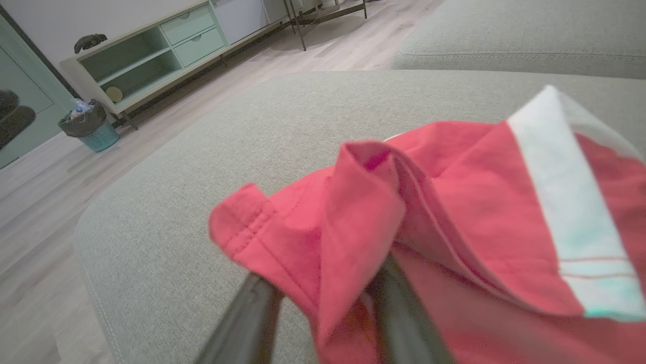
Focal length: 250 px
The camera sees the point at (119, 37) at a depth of 147 centimetres.
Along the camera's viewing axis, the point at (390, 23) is 185 centimetres out.
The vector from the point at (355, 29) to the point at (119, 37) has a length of 163 centimetres.
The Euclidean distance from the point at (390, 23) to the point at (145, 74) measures 182 centimetres.
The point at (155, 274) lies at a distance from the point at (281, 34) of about 294 centimetres.
